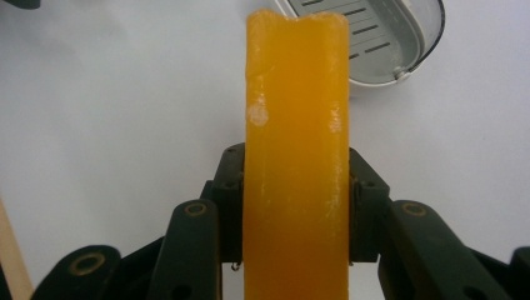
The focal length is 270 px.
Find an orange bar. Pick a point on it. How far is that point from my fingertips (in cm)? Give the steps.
Where the fingertips would meet: pixel (285, 170), depth: about 11.2 cm
Orange bar: pixel (295, 206), depth: about 7.6 cm
Ahead = object depth - fingertip depth = 7.6 - 11.2 = -3.6 cm
Right of the fingertips: about 0.0 cm
Down from the fingertips: about 0.8 cm
Distance = sqrt(ahead^2 + right^2 + down^2) = sqrt((-3.6)^2 + 0.0^2 + 0.8^2) = 3.7 cm
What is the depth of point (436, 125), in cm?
20.9
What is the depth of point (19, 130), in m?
0.214
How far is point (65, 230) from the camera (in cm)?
20.1
